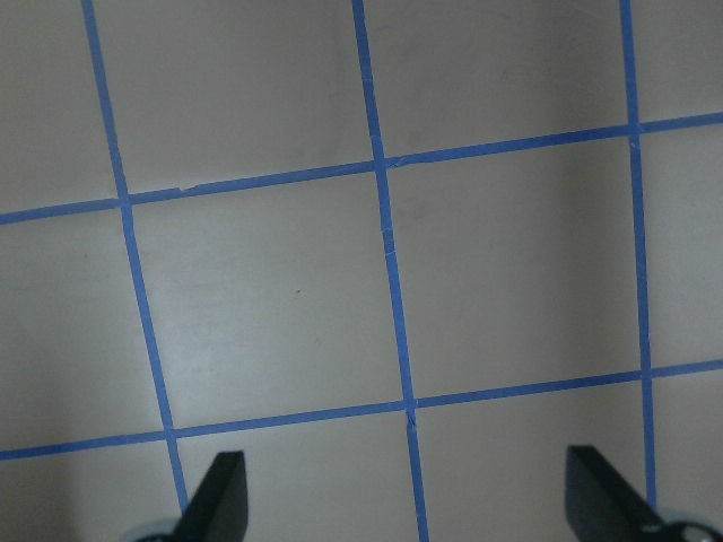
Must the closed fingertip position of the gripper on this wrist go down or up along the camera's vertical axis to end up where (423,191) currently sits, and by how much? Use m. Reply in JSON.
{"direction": "up", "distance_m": 0.133}

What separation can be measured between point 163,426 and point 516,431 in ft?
1.178

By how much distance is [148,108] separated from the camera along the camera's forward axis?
19.17 inches

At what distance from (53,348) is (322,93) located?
0.366 metres

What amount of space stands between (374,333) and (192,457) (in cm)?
22.9

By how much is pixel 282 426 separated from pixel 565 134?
15.49 inches

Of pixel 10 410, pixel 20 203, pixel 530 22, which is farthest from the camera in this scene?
pixel 10 410

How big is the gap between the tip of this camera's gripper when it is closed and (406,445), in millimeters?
394

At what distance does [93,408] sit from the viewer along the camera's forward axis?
1.748 feet

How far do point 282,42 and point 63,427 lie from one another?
17.33 inches

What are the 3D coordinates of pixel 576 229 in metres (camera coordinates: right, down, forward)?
(0.202, -0.039, 0.499)

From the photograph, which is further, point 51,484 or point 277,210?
point 51,484

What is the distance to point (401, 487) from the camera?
0.542 metres

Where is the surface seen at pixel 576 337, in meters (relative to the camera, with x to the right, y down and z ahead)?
(0.209, 0.065, 0.515)

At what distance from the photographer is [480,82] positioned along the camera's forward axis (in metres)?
0.480

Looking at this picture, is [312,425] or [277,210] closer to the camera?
[277,210]

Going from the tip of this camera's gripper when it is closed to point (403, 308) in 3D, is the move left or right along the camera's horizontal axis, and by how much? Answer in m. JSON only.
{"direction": "right", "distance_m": 0.027}

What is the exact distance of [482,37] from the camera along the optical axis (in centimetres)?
47.4

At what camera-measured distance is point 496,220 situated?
499mm

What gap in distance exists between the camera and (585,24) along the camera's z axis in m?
0.471

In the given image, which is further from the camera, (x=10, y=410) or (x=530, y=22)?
(x=10, y=410)

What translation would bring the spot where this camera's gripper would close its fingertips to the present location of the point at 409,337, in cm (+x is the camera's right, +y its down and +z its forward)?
(3.3, 0.7, 35.7)

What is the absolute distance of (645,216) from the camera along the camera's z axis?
49.7 cm

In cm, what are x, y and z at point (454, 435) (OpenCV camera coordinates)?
(9.2, 16.7, 53.3)

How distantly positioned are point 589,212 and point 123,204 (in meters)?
0.442

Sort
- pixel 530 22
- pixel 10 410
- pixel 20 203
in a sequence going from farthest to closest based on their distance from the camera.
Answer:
pixel 10 410, pixel 20 203, pixel 530 22

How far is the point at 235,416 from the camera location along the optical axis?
532 millimetres
